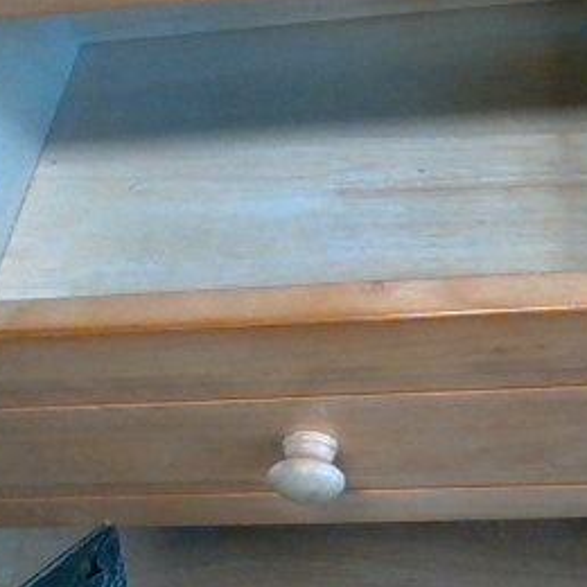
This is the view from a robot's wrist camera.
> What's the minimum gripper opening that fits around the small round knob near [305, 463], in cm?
approximately 2.2cm
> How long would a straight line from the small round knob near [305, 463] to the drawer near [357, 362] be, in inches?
approximately 2.1in
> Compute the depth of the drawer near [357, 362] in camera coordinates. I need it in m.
approximately 0.263m
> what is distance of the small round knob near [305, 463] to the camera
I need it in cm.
approximately 29.9cm
